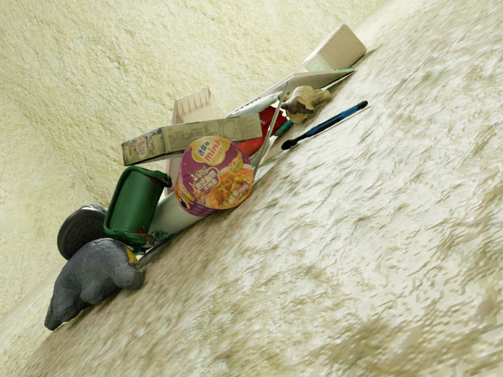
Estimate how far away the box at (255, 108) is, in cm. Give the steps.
Edge pixels: (226, 115), (275, 102)
Actual size parallel to the image plane ≈ 10.3 cm
Size in pixels = √((275 − 226)² + (115 − 102)²) = 51 px
Focal length ≈ 530 px
Distance = focal length × actual size / size in pixels = 530 × 10.3 / 51 = 107.0 cm
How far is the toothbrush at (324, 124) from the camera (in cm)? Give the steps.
Edge pixels: (281, 148), (367, 102)
Actual size parallel to the image plane ≈ 14.5 cm
Size in pixels = √((367 − 281)² + (148 − 102)²) = 98 px
Distance = focal length × actual size / size in pixels = 530 × 14.5 / 98 = 78.4 cm
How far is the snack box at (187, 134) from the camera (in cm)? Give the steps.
Edge pixels: (121, 151), (260, 123)
Actual size parallel to the image plane ≈ 23.9 cm
Size in pixels = √((260 − 121)² + (151 − 123)²) = 142 px
Distance = focal length × actual size / size in pixels = 530 × 23.9 / 142 = 89.2 cm
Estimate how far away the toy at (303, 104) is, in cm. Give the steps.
Edge pixels: (292, 122), (328, 90)
Actual size parallel to the image plane ≈ 9.5 cm
Size in pixels = √((328 − 292)² + (122 − 90)²) = 48 px
Distance = focal length × actual size / size in pixels = 530 × 9.5 / 48 = 104.9 cm
